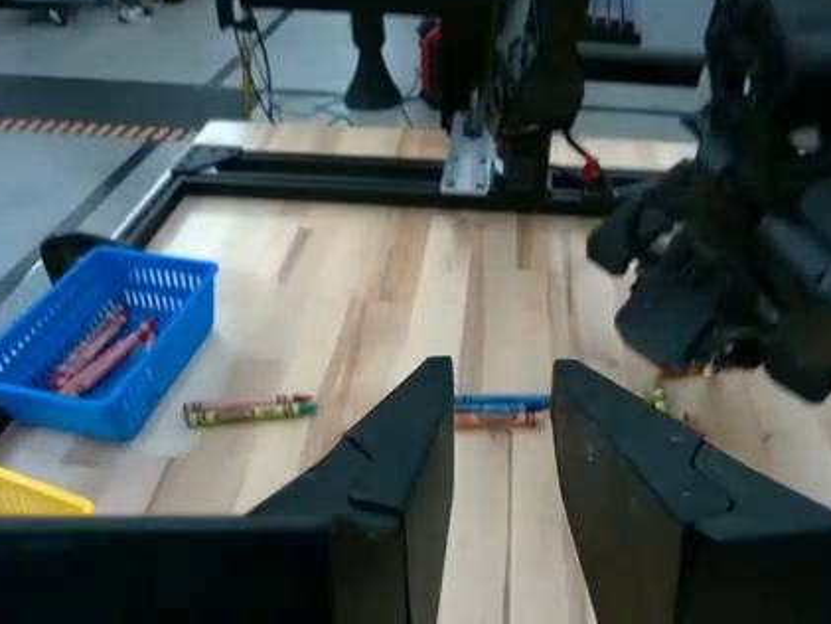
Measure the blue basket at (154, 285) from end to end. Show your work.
Physical size ≈ 15.1 cm
Edges: (34, 424), (154, 255)
Size in pixels = √((154 - 34)² + (424 - 255)²) = 207 px
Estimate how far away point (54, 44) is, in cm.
343.9
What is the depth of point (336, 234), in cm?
64.0
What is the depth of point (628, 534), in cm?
7.3
